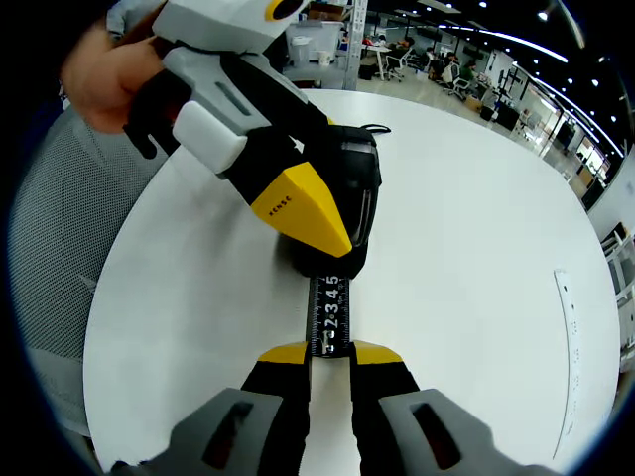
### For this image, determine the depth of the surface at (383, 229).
7.0 inches

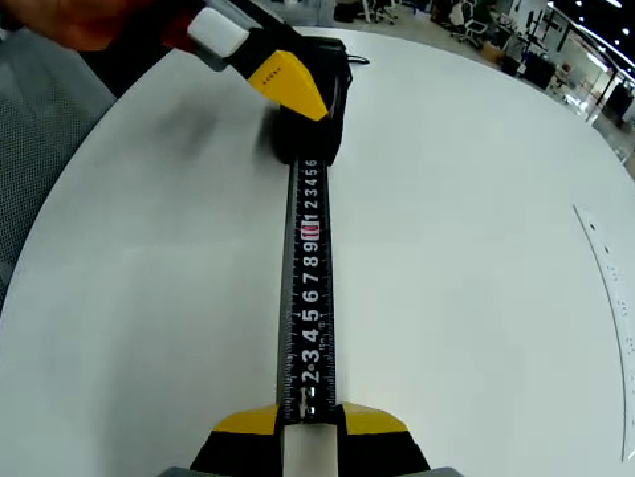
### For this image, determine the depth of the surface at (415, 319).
5.8 inches

